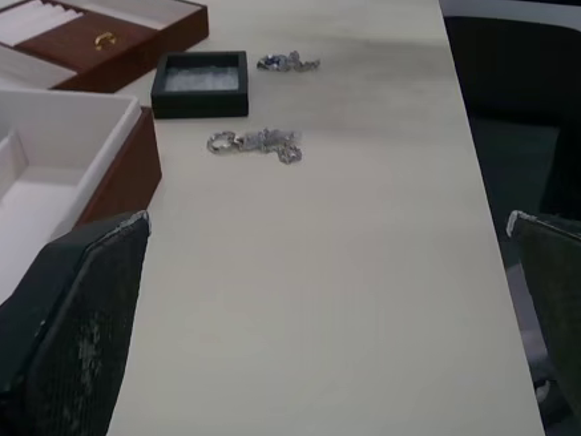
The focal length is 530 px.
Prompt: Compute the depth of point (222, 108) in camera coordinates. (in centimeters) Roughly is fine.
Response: 37 cm

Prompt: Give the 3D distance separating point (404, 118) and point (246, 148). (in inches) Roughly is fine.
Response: 5 in

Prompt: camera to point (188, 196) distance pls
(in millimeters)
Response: 313 mm

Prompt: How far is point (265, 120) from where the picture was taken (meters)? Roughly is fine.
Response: 0.37 m

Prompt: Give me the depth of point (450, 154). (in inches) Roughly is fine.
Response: 13 in

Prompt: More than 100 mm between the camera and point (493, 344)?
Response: yes

